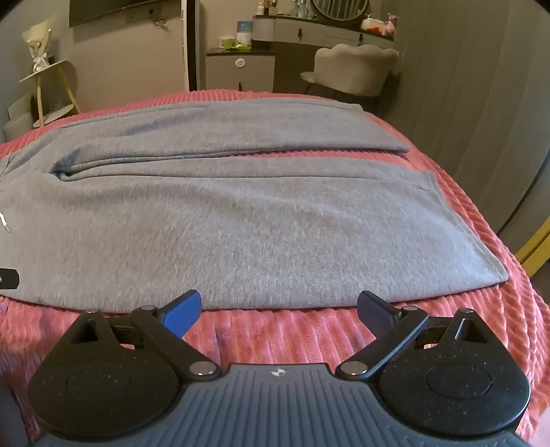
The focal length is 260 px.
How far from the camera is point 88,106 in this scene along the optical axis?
1538mm

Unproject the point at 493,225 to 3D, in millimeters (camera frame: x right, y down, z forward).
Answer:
(875, -32, 782)

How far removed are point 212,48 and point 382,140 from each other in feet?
5.19

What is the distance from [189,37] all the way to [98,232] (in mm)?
1647

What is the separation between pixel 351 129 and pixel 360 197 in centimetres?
20.8

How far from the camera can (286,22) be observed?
1.13m

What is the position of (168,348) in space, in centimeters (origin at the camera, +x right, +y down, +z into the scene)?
(-3.1, 3.3, 6.3)

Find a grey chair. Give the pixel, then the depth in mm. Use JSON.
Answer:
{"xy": [354, 67], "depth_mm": 1133}

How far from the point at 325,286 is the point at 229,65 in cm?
153.0

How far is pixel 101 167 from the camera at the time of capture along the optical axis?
0.31 metres

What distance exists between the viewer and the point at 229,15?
1286 mm

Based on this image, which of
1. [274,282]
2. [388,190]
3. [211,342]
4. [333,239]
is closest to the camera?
[211,342]

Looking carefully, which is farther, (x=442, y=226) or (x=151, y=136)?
(x=151, y=136)

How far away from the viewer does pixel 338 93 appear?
1386 mm

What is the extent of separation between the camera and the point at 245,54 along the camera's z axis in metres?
1.25

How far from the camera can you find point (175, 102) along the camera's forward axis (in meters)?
0.55

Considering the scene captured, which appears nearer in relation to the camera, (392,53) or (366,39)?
(392,53)

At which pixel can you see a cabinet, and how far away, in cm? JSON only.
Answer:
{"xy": [241, 71], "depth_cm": 131.8}

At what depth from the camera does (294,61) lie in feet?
4.38
